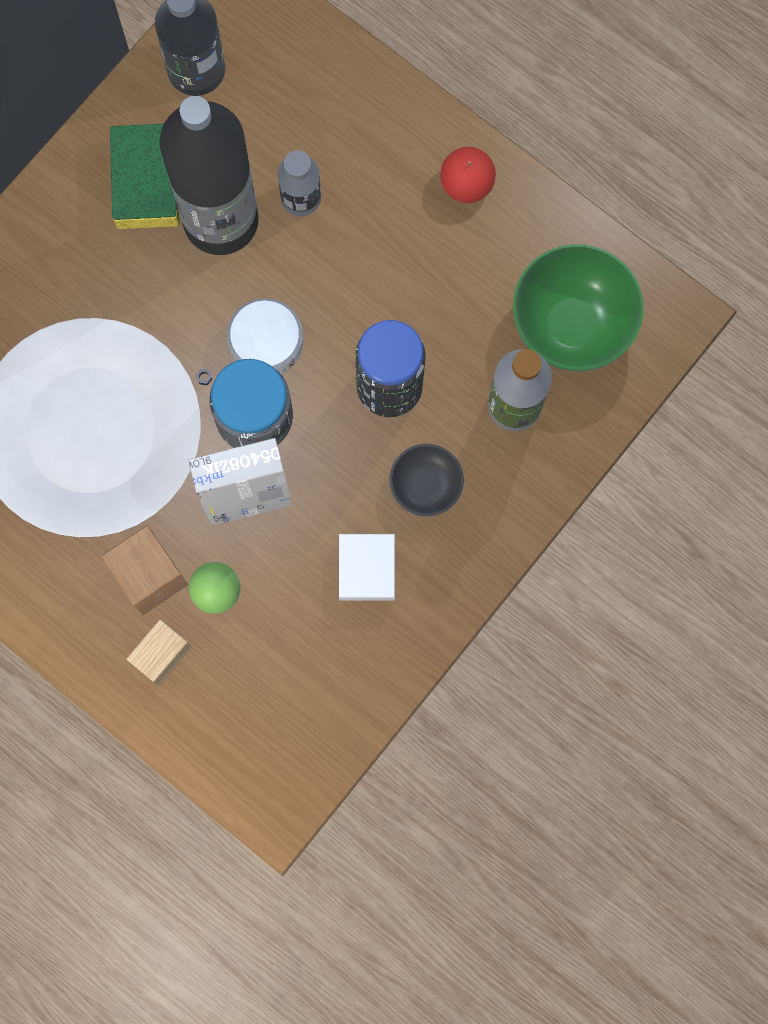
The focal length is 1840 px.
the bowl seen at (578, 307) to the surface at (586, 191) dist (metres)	0.97
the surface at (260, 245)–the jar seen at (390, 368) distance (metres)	0.28
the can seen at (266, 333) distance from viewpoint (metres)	2.07
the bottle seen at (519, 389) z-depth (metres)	1.95
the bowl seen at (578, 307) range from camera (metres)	2.11
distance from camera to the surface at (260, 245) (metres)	2.12
